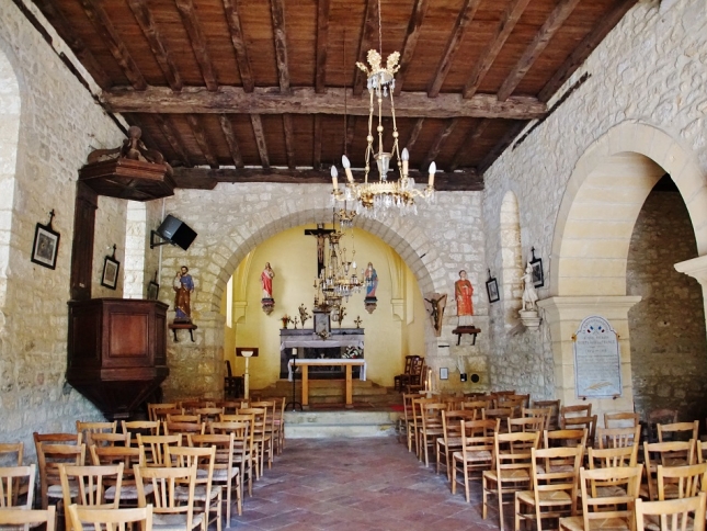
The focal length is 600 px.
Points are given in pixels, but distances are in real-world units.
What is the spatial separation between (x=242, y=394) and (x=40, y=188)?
7854mm

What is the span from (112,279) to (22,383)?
99.1 inches

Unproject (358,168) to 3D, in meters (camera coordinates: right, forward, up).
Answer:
(0.10, 10.31, 1.67)

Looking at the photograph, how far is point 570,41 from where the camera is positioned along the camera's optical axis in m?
6.31

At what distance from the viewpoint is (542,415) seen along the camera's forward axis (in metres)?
5.64

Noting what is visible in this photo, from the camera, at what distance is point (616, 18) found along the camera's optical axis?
5.75 metres

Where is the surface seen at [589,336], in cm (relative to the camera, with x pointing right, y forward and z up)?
(285, 723, -85)

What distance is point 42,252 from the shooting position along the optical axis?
582cm

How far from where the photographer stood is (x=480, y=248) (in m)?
10.5

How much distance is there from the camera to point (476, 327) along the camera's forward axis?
10264 mm

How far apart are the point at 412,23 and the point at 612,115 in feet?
7.29

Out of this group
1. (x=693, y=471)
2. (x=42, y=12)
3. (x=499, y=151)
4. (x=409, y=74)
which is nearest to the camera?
(x=693, y=471)

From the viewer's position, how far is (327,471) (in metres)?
6.70

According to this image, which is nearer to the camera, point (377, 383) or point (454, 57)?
point (454, 57)

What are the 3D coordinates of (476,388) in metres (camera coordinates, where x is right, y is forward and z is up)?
(2.09, 10.20, -2.10)

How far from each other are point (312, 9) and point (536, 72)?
2875 mm

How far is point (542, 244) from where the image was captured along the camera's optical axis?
791 centimetres

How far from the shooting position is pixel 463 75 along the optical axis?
702cm

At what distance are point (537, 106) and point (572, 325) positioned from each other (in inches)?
109

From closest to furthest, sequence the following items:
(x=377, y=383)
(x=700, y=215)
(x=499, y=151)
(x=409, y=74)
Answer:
(x=700, y=215) → (x=409, y=74) → (x=499, y=151) → (x=377, y=383)

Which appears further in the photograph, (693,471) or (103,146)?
(103,146)

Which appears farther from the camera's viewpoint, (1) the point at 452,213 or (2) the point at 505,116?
(1) the point at 452,213

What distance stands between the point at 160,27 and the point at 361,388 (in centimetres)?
916
